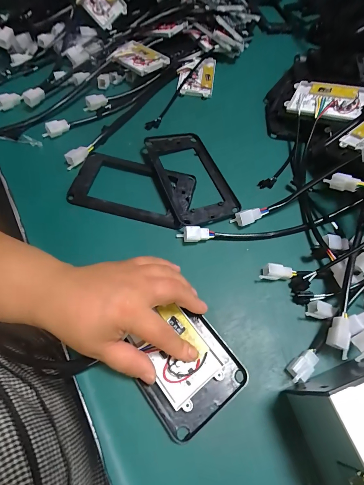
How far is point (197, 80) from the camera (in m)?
0.460
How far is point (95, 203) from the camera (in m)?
0.348
